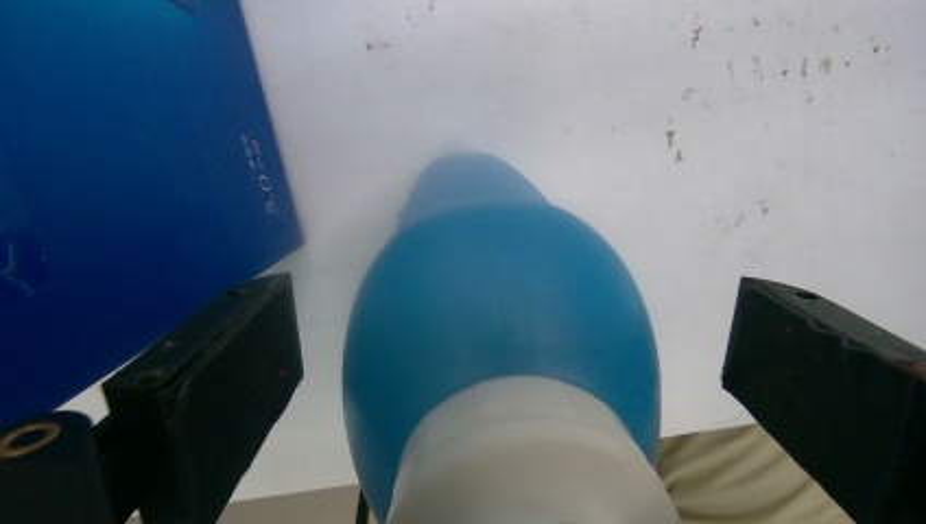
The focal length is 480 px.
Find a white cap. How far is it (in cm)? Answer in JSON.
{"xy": [523, 455], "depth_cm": 4.7}
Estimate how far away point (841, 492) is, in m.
0.071
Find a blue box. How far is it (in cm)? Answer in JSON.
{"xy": [149, 212], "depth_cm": 12.0}
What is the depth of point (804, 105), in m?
0.221
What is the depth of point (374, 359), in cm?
6.8
